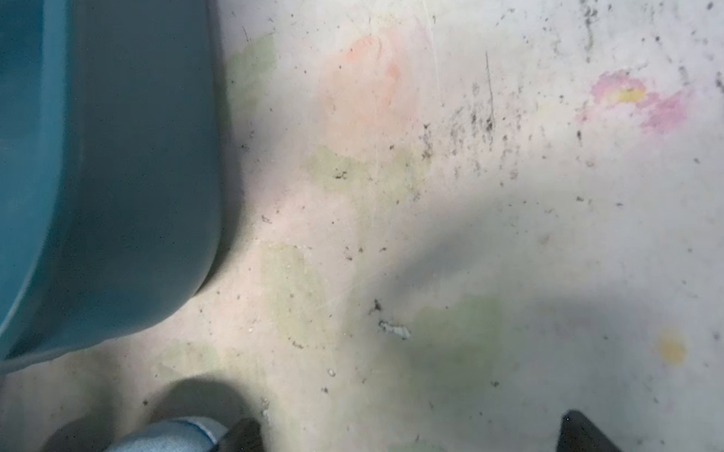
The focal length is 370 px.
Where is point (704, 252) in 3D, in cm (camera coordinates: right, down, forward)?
(9.5, 0.7, 9.5)

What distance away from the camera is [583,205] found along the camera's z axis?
0.355ft

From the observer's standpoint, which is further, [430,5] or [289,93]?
[289,93]

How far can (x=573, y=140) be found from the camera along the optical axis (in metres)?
0.11

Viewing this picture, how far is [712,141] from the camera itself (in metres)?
0.10

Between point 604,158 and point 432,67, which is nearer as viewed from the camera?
point 604,158

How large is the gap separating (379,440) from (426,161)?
8.9 cm

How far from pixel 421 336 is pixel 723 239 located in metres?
0.09

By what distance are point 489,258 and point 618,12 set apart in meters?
0.09

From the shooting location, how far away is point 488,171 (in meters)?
0.12

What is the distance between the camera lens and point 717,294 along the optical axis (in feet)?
0.30

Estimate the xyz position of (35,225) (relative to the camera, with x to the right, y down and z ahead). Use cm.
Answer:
(-7.0, 0.0, 8.9)

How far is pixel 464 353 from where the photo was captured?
0.12 metres

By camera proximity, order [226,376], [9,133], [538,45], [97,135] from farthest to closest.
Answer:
[9,133], [226,376], [538,45], [97,135]

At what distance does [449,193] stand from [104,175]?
9.8 cm

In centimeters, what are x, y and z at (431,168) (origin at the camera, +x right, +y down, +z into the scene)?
(2.5, -1.9, 12.9)

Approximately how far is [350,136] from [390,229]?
38 millimetres

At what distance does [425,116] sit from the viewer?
13.3 centimetres

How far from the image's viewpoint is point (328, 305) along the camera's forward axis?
0.14 meters

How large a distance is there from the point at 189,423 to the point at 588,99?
0.550 ft

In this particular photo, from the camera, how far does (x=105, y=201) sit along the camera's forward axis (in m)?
0.10

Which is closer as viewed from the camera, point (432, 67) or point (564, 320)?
point (564, 320)

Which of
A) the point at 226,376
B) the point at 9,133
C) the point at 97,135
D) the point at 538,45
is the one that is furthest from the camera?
the point at 9,133
